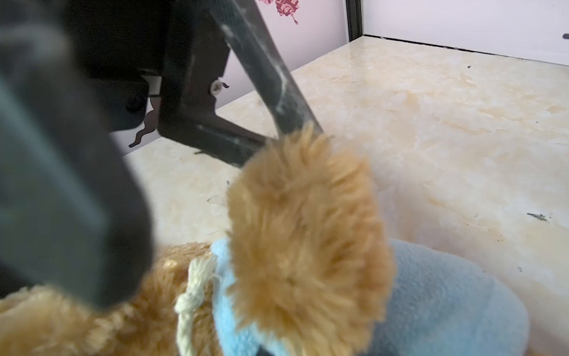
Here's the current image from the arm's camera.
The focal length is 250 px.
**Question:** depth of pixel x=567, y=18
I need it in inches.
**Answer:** 13.8in

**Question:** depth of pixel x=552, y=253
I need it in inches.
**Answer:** 7.4in

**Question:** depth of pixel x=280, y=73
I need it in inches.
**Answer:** 2.9in

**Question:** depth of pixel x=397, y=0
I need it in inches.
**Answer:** 22.5in

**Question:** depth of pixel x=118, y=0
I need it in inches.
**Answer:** 3.3in

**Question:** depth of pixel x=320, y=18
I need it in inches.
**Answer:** 25.9in

